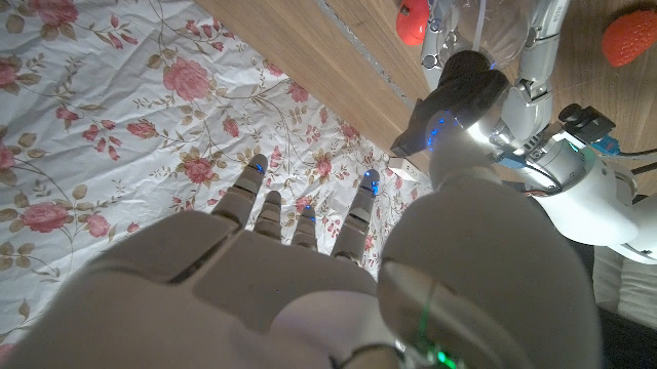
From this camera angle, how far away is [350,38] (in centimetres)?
41.3

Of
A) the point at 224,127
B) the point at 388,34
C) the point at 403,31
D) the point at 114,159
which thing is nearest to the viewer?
the point at 403,31

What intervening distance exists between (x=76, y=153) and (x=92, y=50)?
16.4 cm

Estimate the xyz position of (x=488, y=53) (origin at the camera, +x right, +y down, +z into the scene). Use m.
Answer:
(0.121, -0.100, 0.179)

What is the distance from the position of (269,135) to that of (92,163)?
33.2 cm

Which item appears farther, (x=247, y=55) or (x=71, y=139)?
(x=247, y=55)

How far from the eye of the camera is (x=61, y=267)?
40.0cm

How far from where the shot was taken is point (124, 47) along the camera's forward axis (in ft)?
1.37

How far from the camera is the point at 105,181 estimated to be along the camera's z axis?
16.52 inches

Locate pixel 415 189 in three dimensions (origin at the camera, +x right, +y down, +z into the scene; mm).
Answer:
(361, -14, 1000)

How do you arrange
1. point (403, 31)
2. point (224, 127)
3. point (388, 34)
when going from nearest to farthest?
point (403, 31) < point (388, 34) < point (224, 127)

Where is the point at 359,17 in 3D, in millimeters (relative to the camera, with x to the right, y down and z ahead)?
(44, -256, 364)

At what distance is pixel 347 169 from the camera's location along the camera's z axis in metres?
0.75

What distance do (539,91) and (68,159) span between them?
65.5 cm

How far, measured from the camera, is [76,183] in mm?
397

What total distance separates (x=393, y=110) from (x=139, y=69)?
544 millimetres

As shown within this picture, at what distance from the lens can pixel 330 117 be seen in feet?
2.32

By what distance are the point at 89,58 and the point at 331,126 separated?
0.52 metres

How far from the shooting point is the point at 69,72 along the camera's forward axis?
380 millimetres

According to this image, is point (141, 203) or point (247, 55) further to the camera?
point (247, 55)

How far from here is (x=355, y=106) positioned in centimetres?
63.9

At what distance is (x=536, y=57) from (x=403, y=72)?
0.940ft
